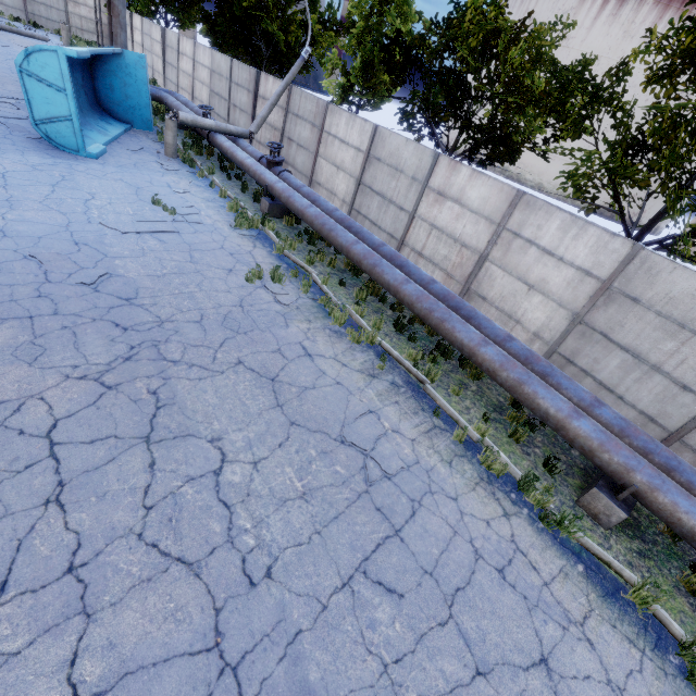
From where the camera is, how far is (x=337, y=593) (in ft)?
12.9

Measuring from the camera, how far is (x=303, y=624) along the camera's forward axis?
3621 millimetres

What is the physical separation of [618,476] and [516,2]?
297 ft

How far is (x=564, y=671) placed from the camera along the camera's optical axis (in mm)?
4027

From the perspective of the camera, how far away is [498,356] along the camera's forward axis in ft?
22.6

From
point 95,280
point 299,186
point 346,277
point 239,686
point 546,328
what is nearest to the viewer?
point 239,686

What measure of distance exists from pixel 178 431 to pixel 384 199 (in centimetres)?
1023

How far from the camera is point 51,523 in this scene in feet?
11.9

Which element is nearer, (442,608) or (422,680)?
(422,680)

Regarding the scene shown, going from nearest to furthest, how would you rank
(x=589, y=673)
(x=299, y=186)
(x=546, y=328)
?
(x=589, y=673), (x=546, y=328), (x=299, y=186)

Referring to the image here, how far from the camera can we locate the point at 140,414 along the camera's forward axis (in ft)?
16.1

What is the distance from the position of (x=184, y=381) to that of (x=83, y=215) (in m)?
6.22

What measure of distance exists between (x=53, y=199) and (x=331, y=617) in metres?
11.0

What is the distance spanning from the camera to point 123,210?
9469 mm

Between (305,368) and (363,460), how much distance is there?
85.2 inches

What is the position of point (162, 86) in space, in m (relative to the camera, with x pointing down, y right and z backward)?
(-19.67, -13.94, -26.17)

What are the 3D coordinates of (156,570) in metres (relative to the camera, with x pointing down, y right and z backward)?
(2.30, -1.98, -3.59)

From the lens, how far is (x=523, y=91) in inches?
496

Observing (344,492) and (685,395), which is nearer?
(344,492)

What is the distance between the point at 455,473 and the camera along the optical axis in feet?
19.1

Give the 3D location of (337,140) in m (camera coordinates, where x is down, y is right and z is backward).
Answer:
(-7.88, -0.39, -13.24)

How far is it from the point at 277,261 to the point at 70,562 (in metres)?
7.99

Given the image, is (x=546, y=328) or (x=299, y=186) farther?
(x=299, y=186)
